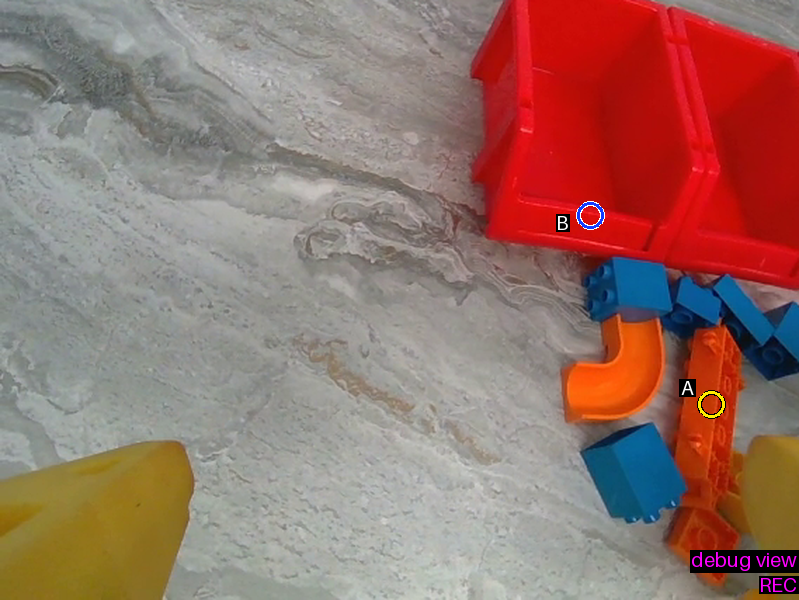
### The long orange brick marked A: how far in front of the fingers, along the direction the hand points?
about 18.3 centimeters

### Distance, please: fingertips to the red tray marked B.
about 24.9 centimeters

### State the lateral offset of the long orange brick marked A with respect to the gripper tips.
14.4 centimeters to the right

